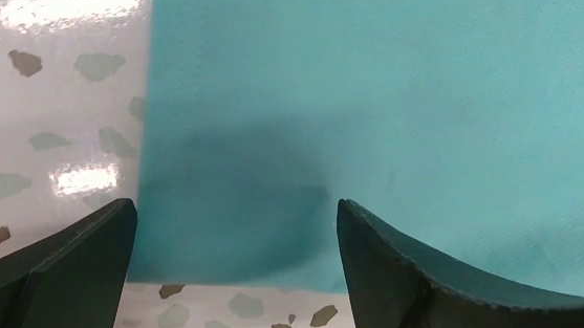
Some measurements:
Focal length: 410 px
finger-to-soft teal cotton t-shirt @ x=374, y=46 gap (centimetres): 7.8
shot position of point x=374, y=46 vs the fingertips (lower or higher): higher
